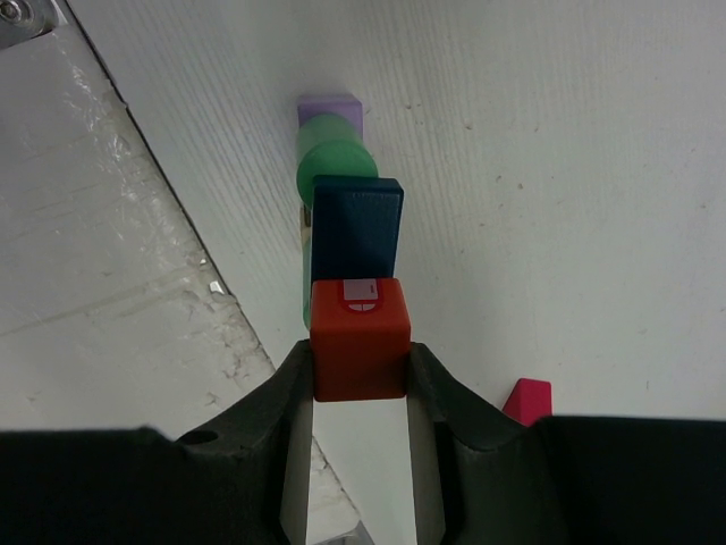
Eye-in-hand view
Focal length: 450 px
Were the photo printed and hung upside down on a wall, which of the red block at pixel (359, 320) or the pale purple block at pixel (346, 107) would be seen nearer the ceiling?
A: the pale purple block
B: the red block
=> B
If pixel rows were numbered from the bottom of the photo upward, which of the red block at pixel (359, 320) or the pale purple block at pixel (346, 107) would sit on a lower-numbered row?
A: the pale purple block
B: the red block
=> B
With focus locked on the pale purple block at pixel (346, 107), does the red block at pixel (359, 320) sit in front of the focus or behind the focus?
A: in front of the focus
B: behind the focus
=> A
